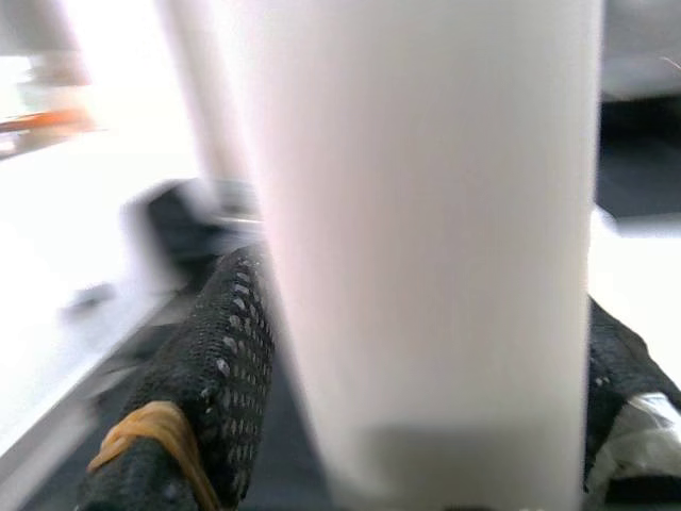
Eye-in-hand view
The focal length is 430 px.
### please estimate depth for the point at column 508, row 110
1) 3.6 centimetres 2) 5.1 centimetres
2

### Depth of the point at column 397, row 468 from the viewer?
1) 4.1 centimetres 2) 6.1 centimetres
2

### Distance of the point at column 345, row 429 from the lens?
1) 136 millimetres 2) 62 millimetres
2

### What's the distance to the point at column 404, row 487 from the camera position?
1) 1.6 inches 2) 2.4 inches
2

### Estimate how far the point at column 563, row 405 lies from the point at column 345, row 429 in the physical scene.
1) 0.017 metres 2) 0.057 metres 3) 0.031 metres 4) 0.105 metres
3

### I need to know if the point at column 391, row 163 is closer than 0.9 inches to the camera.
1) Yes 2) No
2

